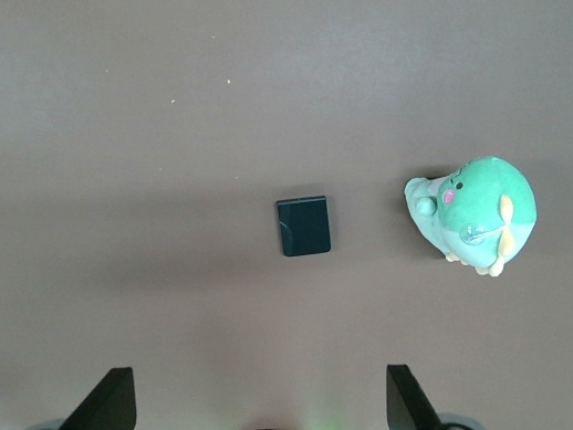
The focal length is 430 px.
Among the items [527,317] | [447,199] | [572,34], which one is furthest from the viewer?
[527,317]

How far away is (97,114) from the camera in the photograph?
0.602 metres

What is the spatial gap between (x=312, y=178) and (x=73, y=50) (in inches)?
14.64

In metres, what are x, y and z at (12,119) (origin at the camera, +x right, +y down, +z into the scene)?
(-0.388, -0.135, 0.605)

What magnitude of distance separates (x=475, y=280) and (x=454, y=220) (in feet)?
0.735

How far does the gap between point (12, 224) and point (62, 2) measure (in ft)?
1.071

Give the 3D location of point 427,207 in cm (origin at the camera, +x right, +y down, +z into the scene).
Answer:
(17.5, -1.0, 53.0)

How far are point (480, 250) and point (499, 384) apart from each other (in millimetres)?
351

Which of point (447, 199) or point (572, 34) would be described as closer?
point (447, 199)

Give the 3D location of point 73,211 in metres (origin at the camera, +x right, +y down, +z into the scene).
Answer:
(-0.316, -0.005, 0.634)

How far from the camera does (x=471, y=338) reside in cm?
66.8

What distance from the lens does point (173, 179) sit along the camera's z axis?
62.1cm

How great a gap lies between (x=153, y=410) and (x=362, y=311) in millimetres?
386

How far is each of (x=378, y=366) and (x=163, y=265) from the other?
0.375 m

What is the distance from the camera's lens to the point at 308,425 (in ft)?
2.325

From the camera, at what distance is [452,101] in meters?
0.589

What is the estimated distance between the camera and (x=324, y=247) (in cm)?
62.7

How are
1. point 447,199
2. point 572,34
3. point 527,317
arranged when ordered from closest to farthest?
point 447,199 < point 572,34 < point 527,317

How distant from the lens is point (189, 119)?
0.601 m

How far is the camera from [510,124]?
0.594m

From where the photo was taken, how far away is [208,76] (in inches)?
23.13

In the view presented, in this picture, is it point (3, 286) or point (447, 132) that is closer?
point (447, 132)

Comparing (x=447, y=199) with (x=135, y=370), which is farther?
(x=135, y=370)
